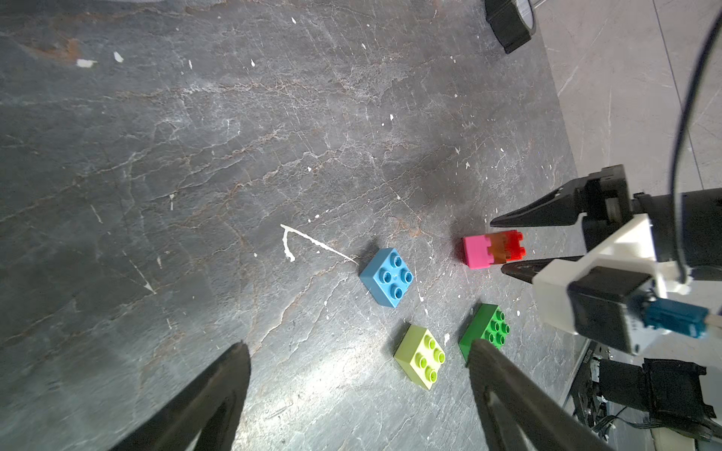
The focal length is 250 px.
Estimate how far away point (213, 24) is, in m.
0.167
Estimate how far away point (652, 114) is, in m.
0.564
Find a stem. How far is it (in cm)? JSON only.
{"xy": [493, 250], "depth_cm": 27.3}
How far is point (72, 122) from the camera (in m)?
0.121
